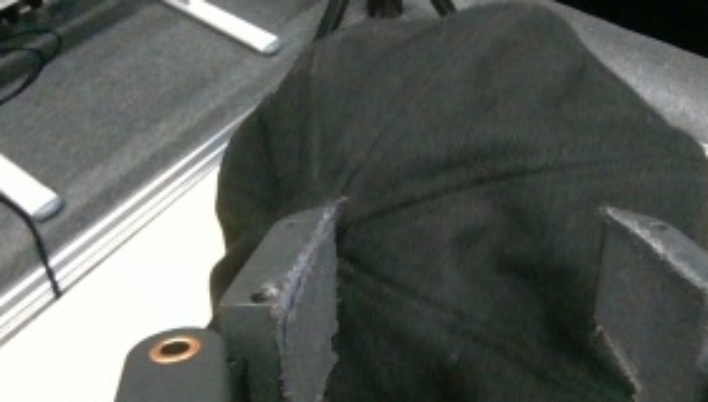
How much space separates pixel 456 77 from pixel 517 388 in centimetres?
9.5

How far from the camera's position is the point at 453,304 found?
0.147 m

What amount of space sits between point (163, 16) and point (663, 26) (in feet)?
4.997

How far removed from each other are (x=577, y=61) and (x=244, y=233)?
0.134 meters

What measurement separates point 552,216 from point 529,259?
0.045 ft

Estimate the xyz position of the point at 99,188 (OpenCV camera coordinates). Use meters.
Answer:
(-0.617, -0.030, 1.431)

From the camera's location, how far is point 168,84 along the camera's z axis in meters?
1.663

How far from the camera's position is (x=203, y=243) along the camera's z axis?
46.3 cm

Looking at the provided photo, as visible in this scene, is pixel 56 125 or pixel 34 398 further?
pixel 56 125

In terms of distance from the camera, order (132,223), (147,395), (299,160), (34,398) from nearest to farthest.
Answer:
(147,395) → (299,160) → (34,398) → (132,223)

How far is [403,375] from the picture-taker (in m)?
0.150

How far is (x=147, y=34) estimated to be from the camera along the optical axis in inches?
71.79

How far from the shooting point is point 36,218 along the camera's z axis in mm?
1370

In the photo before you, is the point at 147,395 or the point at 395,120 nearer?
the point at 147,395

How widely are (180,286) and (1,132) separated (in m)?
1.427

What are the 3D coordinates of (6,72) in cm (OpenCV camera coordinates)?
(-101.7, -38.0, 175.9)

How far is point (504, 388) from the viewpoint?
0.146 m

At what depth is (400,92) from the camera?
0.173 metres

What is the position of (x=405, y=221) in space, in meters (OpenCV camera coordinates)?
(0.015, 0.006, 0.153)

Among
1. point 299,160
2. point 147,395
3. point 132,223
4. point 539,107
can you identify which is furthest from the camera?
point 132,223

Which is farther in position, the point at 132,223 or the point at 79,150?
the point at 79,150

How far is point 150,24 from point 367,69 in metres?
1.872

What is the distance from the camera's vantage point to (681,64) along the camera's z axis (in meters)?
1.518
